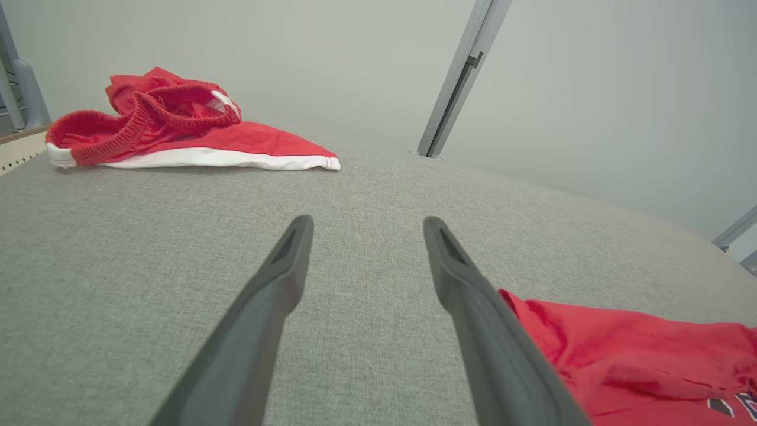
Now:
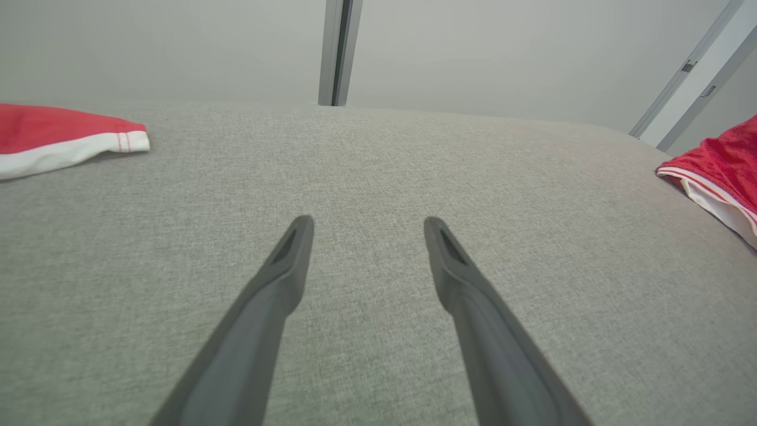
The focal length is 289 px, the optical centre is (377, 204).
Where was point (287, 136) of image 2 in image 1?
[414, 179]
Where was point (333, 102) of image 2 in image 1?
[429, 152]
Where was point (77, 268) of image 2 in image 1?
[316, 226]
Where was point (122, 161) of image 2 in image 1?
[325, 174]
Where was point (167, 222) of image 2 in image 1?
[355, 215]
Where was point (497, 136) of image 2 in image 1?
[567, 211]
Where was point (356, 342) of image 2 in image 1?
hidden
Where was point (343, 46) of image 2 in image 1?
[450, 112]
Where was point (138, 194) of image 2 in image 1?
[338, 195]
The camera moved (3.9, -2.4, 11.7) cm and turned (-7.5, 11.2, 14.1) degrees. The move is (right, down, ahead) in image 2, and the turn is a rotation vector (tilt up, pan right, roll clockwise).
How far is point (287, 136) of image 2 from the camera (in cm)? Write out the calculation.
Same point in image 1: (414, 179)
Lens distortion: small
With the camera's turn undone = (414, 179) rotated by (7.5, -11.2, -14.1) degrees = (346, 139)
Disparity in x = 346 - 287 = 59 px
Pixels from centre = 346 - 377 = -31 px
Depth = (focal length · move right - pixels from centre · move ahead) / disparity = (289 · 3.9 - (-31) · 11.7) / 59 = (1127.1 - (-362.7)) / 59 = 1489.8 / 59 = 25.3 cm
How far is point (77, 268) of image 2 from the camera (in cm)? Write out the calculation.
Same point in image 1: (316, 226)
Lens distortion: too large to triangulate
Depth by eye ≈ 12.8 cm
